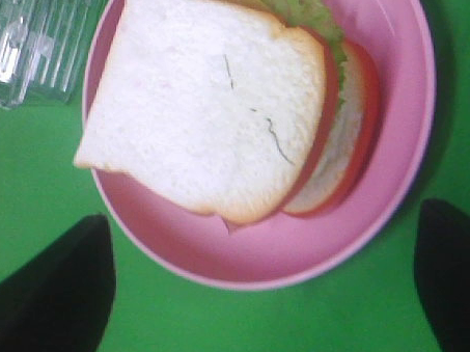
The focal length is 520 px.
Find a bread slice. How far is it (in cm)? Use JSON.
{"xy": [214, 107], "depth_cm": 25.7}
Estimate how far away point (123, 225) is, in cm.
30.1
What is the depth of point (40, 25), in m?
0.394
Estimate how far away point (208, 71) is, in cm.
26.1
